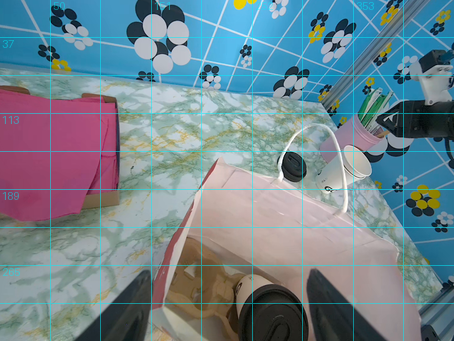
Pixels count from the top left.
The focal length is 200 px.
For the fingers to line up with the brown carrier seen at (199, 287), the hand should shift 4.8 cm left.
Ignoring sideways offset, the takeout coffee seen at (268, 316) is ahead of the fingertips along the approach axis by 8.0 cm.
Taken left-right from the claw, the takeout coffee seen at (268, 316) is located 5.0 cm right.
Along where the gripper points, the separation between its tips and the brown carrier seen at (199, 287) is 16.0 cm.
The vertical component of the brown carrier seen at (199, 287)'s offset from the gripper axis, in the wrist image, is 24.4 cm down.
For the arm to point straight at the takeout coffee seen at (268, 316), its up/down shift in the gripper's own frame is 17.6 cm down.
